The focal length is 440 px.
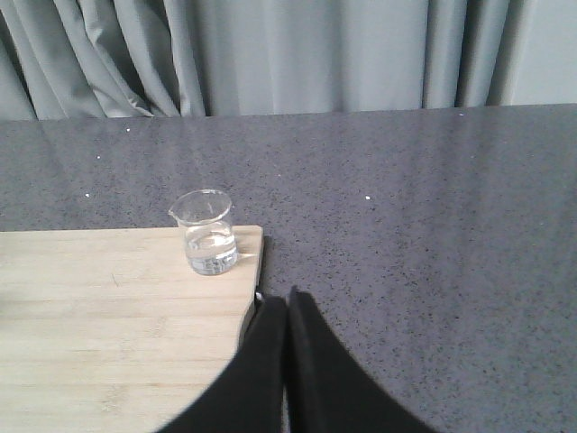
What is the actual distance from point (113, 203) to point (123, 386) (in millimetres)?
273

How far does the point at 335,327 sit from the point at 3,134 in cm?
63.2

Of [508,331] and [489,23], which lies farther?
[489,23]

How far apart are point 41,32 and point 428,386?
0.685 m

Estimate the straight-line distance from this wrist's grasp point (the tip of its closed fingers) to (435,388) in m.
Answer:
0.233

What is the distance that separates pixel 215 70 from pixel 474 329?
541mm

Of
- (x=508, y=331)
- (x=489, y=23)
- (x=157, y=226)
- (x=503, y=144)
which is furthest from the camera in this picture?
(x=489, y=23)

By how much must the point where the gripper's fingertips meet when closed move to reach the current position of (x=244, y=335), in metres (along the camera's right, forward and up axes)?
(-0.038, 0.234, -0.070)

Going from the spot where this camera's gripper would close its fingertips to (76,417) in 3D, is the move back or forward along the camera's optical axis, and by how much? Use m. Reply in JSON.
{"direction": "forward", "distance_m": 0.167}

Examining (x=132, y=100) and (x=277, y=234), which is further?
(x=132, y=100)

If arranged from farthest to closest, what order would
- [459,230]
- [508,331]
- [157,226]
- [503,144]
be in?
[503,144] → [157,226] → [459,230] → [508,331]

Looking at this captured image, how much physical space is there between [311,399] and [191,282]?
32.5 centimetres

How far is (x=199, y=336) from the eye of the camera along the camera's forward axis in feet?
1.089

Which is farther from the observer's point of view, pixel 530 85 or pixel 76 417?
pixel 530 85

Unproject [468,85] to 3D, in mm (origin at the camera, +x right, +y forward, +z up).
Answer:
(272, 685, 187)

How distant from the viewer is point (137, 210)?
0.507m

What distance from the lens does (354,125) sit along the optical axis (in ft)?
2.166

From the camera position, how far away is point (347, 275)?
0.402 meters

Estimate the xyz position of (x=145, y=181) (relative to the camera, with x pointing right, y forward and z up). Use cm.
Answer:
(-18.4, 55.9, 3.1)

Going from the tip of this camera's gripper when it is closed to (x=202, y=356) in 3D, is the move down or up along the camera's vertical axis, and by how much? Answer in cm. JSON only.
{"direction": "down", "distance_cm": 7.5}

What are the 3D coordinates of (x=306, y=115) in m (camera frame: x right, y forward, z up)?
(0.024, 0.701, 0.145)

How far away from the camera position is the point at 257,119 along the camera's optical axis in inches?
27.50

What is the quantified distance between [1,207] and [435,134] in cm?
56.2

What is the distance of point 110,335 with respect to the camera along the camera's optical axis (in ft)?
1.109

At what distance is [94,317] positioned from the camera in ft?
1.160

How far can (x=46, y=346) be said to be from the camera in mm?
332

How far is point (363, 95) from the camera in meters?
0.700
